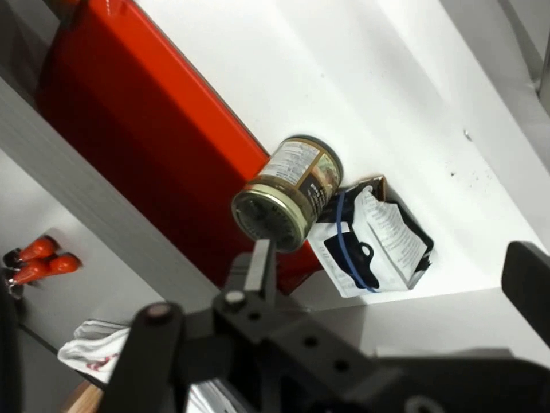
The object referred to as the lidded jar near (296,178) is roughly 0.111 m long.
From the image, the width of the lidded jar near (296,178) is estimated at 0.065 m.
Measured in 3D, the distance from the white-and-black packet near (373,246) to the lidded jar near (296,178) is 0.093 m.
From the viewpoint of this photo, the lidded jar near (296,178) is 0.362 m away.
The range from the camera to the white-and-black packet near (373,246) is 0.377 m.
